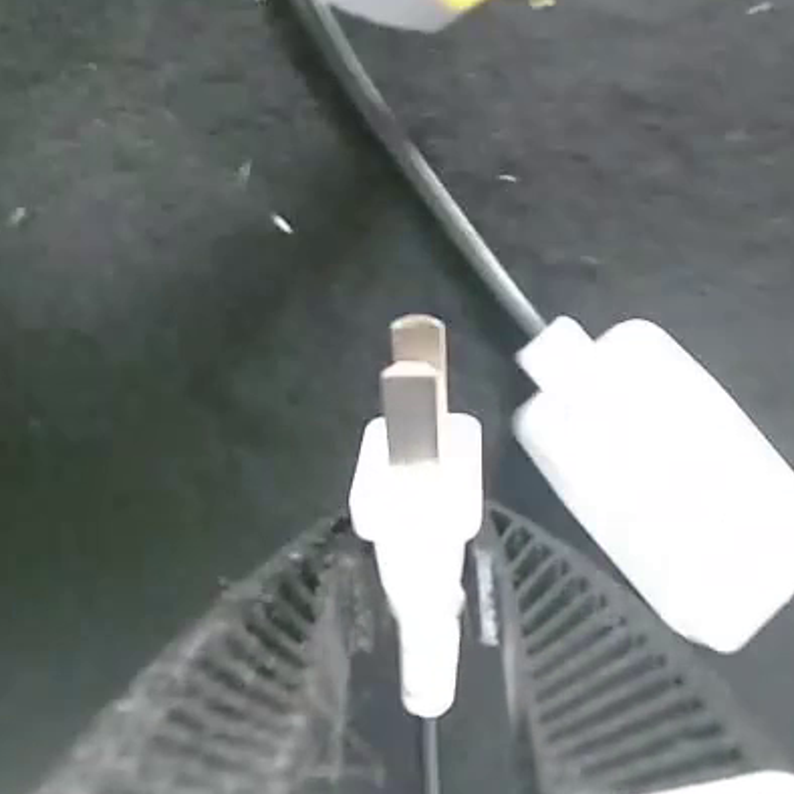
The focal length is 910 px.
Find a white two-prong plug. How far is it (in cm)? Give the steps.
Position in the image: (416, 470)
Edges: (351, 506), (480, 525)
Span in pixels = sqrt((480 - 351)**2 + (525 - 506)**2) = 130 px
Actual span ~ 1.7 cm
Depth = focal length * actual span / span in pixels = 910 * 1.7 / 130 = 11.9 cm
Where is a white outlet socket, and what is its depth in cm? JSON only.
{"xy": [676, 478], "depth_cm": 14.4}
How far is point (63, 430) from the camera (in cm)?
14.5
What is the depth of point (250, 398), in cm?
15.1
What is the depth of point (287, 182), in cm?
15.3
